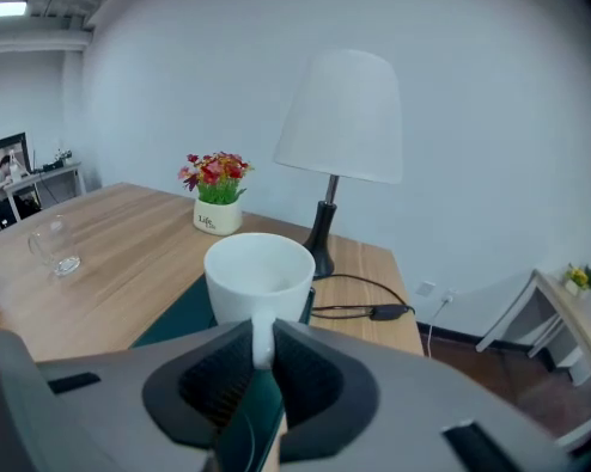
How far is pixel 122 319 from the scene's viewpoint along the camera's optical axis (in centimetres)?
17.0

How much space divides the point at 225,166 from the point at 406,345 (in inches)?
18.16

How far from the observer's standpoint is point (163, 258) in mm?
297

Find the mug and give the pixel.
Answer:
(259, 276)

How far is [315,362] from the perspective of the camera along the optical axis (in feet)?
0.238

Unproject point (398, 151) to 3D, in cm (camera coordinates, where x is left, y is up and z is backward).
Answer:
(-14.1, 11.0, -21.6)

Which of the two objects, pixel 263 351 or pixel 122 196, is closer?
pixel 263 351

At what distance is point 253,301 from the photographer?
10.6 centimetres

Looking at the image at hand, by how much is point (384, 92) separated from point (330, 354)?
271mm

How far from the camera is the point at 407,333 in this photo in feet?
0.875

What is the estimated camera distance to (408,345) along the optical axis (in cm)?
24.7

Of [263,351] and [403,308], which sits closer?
[263,351]

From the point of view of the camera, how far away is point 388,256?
19.10 inches

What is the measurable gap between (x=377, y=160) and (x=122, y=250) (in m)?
0.495

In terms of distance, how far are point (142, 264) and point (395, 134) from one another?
468 millimetres

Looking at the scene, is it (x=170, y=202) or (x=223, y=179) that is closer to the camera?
(x=223, y=179)

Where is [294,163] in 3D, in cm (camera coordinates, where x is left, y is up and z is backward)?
(-0.1, 9.5, -22.4)

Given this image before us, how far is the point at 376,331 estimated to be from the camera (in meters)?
0.263
